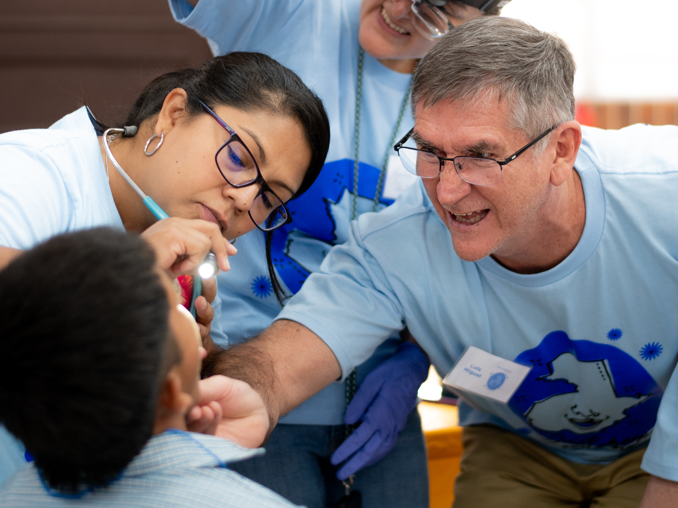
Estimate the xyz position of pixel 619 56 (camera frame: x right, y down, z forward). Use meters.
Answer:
(1.29, -0.91, 4.14)

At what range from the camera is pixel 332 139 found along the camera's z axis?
76.1 inches

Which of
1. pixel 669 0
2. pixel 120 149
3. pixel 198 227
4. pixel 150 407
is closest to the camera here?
pixel 150 407

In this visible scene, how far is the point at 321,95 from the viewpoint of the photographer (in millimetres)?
1938

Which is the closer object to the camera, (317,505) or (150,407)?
(150,407)

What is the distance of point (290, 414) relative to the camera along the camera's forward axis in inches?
74.9

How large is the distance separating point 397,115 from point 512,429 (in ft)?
2.41

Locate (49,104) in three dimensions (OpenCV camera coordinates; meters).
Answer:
(-1.12, -0.59, 3.74)

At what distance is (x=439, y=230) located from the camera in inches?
70.5

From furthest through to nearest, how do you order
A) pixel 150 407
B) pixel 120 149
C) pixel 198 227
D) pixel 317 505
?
1. pixel 317 505
2. pixel 120 149
3. pixel 198 227
4. pixel 150 407

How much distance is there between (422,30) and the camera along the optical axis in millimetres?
1859

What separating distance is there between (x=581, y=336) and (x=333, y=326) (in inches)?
18.4

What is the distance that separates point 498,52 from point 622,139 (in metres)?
0.43

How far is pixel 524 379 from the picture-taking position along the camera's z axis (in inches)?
70.7

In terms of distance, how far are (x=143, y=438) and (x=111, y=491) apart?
0.27ft

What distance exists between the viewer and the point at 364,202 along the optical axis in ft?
6.45

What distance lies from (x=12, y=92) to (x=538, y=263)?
2617mm

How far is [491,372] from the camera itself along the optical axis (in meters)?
1.78

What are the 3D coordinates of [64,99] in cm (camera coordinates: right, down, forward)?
(-107, -61, 376)

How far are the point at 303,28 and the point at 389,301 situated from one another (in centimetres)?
62

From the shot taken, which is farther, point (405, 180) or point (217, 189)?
point (405, 180)

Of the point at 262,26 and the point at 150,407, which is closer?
the point at 150,407

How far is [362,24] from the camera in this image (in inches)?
76.1
